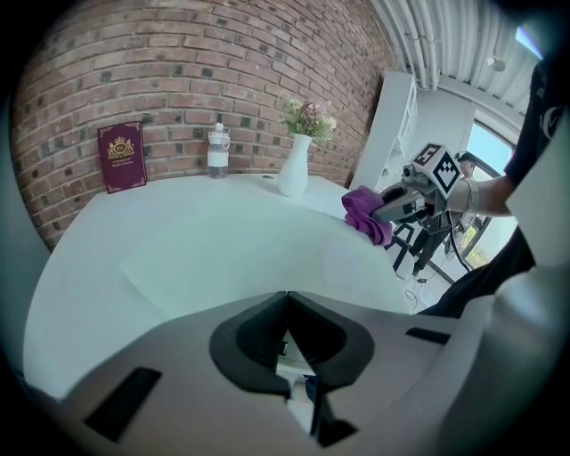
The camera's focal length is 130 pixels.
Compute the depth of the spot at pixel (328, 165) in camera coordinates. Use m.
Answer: 0.985 m
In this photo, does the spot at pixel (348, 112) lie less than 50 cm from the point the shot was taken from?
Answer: No
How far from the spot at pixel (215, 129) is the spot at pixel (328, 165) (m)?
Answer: 0.848 m
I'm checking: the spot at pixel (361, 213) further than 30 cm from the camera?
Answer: No
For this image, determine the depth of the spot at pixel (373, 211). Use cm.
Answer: 23.0 cm
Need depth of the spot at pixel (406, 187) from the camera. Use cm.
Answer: 20.5 cm
